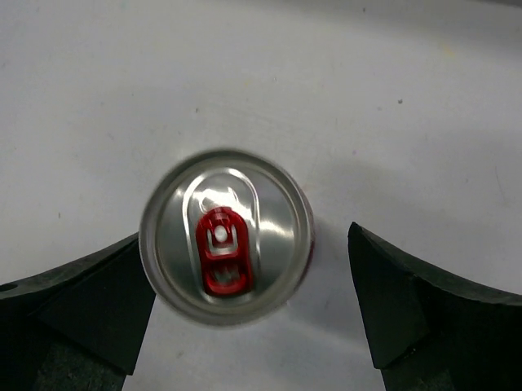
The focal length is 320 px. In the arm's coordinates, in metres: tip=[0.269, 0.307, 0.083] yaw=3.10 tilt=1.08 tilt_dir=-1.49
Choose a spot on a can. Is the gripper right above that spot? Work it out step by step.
Can: pixel (227, 224)
Where the gripper would land: (256, 233)
Error right in the picture ≈ 0.009 m, after correcting for the viewing angle (in raw pixels, the point is left of the landing spot)
Error up in the picture ≈ -0.002 m
Picture right, in the arm's axes = (cos(yaw), sin(yaw)) = (cos(3.10), sin(3.10)) = (-0.999, 0.042)
Picture up, in the arm's axes = (-sin(yaw), cos(yaw)) = (-0.042, -0.999)
Move = error right · picture right + error up · picture up = 0.009 · (-0.999, 0.042) + (-0.002) · (-0.042, -0.999) = (-0.009, 0.002) m
Goal = tip + move = (0.269, 0.307) + (-0.009, 0.002) = (0.260, 0.309) m
Distance to move = √((-0.009)² + 0.002²) = 0.009 m
Lined up (within 0.02 m)? 0.009 < 0.02, so yes
